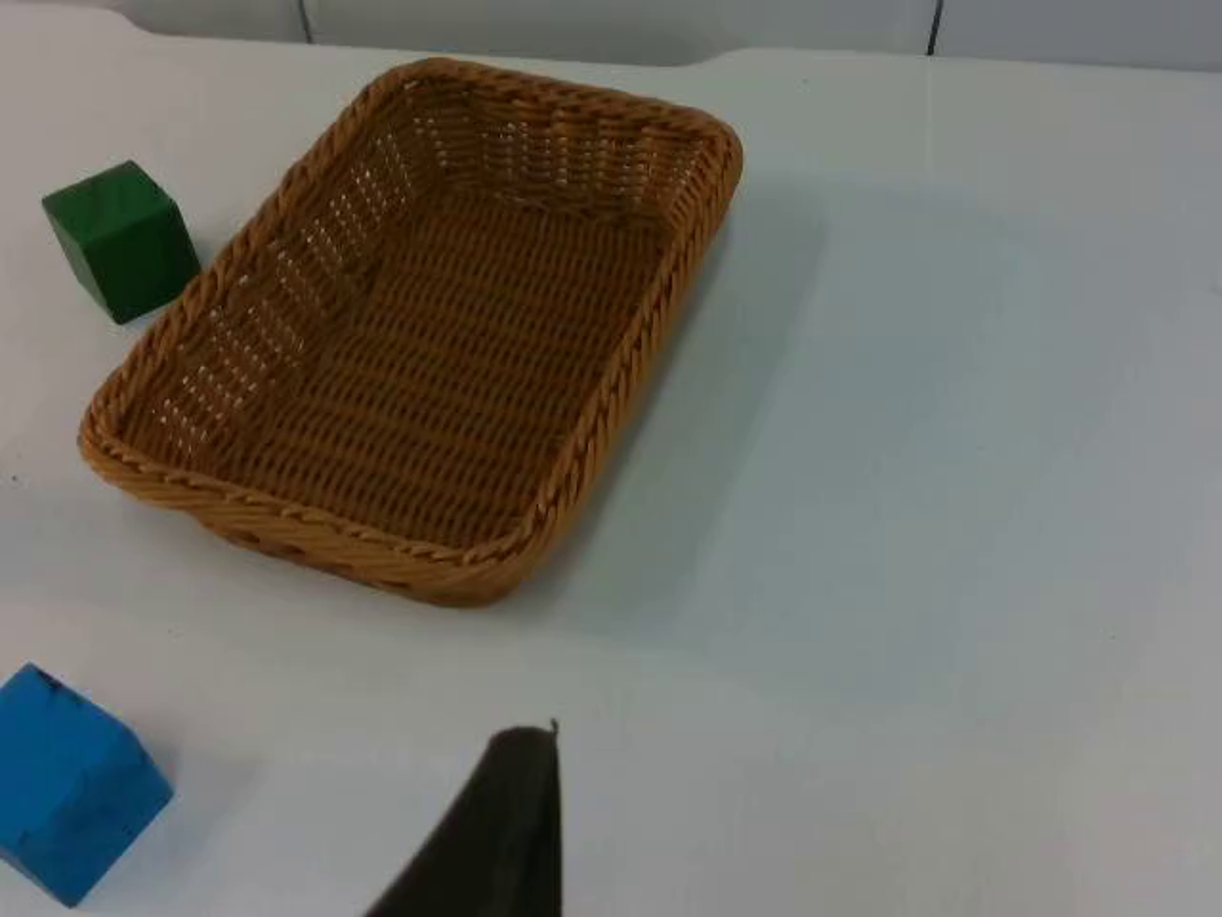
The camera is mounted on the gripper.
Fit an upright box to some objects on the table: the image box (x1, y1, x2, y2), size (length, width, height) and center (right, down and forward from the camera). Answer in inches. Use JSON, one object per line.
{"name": "brown wicker basket", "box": [80, 59, 743, 604], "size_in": [11.3, 7.6, 2.6], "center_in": [-2.7, -2.2, 20.5]}

